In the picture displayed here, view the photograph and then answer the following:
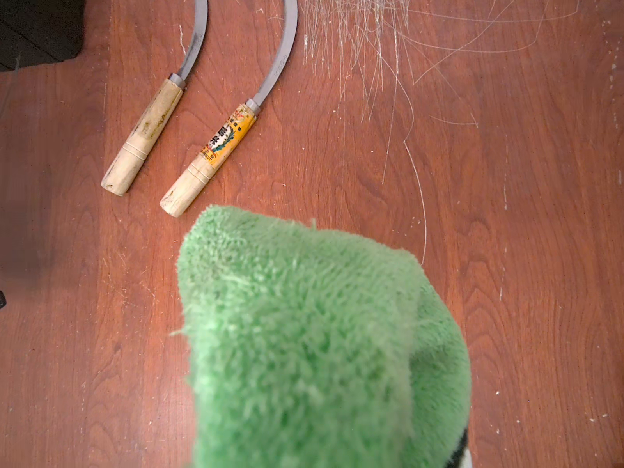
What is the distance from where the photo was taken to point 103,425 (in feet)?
0.835

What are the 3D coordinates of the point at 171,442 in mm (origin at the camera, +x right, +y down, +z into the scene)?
(-135, 187, 248)

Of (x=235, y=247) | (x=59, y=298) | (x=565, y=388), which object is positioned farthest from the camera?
(x=59, y=298)

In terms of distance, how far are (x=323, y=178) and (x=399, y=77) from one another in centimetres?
12.4

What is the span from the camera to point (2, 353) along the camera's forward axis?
26.9cm

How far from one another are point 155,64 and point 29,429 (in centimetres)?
39.0

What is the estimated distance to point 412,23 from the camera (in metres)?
0.274

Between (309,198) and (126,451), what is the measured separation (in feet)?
0.961

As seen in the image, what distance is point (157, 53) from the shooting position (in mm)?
292

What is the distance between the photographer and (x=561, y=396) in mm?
232

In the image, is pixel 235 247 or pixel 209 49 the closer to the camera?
pixel 235 247

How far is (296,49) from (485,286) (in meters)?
0.288

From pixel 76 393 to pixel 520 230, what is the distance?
45.8 centimetres

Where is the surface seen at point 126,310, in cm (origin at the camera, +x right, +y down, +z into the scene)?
(-19.4, 7.4, 26.5)

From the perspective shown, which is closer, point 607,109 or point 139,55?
point 607,109

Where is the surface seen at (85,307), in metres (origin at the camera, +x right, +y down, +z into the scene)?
(-0.241, 0.073, 0.268)

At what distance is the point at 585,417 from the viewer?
23.0 centimetres

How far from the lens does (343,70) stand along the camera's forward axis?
273 mm

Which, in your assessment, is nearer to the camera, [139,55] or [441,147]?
[441,147]

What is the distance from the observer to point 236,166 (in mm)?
271

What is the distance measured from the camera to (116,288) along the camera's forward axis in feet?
0.878

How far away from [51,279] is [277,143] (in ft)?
0.930

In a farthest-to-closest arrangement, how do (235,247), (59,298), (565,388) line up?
(59,298), (565,388), (235,247)
